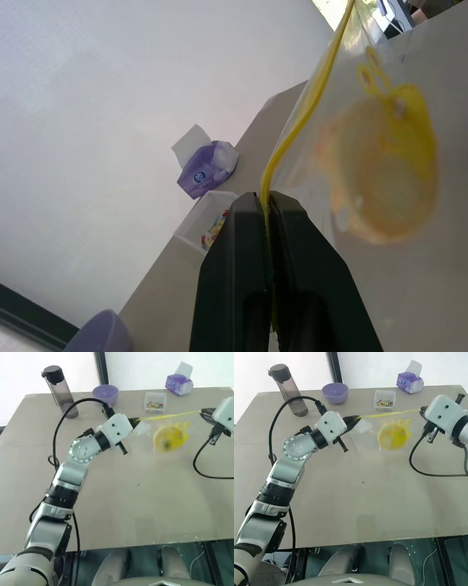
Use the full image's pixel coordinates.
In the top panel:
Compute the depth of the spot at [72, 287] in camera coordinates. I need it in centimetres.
72 centimetres
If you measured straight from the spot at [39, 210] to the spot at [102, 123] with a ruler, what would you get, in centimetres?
27 centimetres
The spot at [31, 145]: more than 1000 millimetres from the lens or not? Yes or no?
No
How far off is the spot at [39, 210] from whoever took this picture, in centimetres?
69 centimetres
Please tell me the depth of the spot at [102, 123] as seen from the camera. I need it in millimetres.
767 millimetres
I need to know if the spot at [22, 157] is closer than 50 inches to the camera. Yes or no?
Yes
